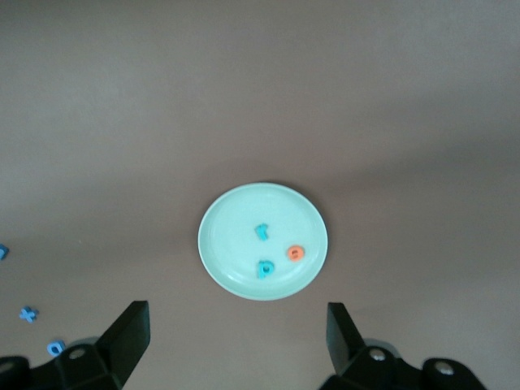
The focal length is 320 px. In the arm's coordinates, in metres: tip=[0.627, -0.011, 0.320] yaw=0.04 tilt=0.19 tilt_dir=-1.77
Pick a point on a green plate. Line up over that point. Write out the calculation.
Green plate: pixel (236, 236)
Where the gripper would land: (261, 174)
Gap right in the picture ≈ -0.041 m
Gap up in the picture ≈ -0.100 m
Picture right, in the arm's axes = (cos(yaw), sin(yaw)) = (cos(0.04), sin(0.04)) = (0.999, 0.040)
Picture up, in the arm's axes = (-sin(yaw), cos(yaw)) = (-0.040, 0.999)
Move = gap right × picture right + gap up × picture up = -0.041 × (0.999, 0.040) + (-0.100) × (-0.040, 0.999) = (-0.037, -0.102) m
New position = tip + move = (0.627, -0.011) + (-0.037, -0.102) = (0.590, -0.113) m
Distance to move = √((-0.037)² + (-0.102)²) = 0.109 m
Lined up before moving (within 0.02 m)? 0.109 ≥ 0.02, so no
